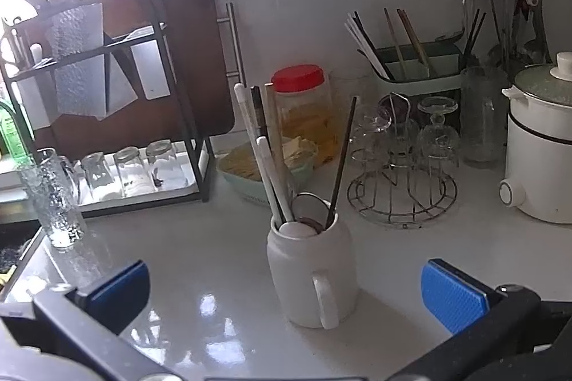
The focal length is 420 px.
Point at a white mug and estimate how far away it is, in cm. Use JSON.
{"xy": [312, 271], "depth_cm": 39.7}
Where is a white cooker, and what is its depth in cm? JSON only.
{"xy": [566, 108], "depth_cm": 42.2}
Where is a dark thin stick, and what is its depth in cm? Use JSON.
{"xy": [331, 209], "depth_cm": 42.3}
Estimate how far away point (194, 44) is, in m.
0.713
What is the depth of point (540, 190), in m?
0.495
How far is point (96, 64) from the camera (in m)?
0.611
